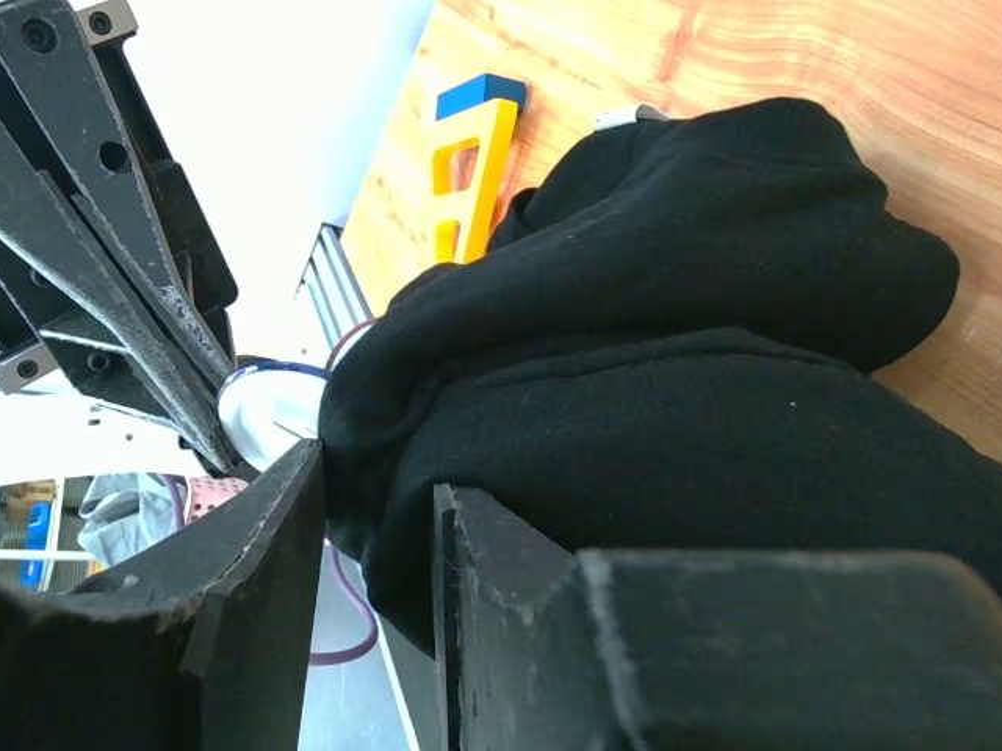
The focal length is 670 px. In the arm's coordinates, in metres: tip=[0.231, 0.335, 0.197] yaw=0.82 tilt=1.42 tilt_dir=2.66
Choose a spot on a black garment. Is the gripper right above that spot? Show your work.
Black garment: pixel (609, 374)
Spot straight below the gripper: (835, 519)
Error right in the image ≈ 0.045 m (as if seen from straight overhead; perspective puts the point's pixel left of the landing spot)
Error up in the image ≈ 0.009 m
Image right, in the arm's axes = (cos(yaw), sin(yaw)) = (cos(0.82), sin(0.82)) = (0.682, 0.731)
Image up, in the arm's axes = (-sin(yaw), cos(yaw)) = (-0.731, 0.682)
Move = error right × image right + error up × image up = 0.045 × (0.682, 0.731) + 0.009 × (-0.731, 0.682) = (0.024, 0.039) m
New position = tip + move = (0.231, 0.335) + (0.024, 0.039) = (0.255, 0.374) m
Length of the move = √(0.024² + 0.039²) = 0.046 m
Lined up (within 0.02 m)? 0.046 ≥ 0.02, so no
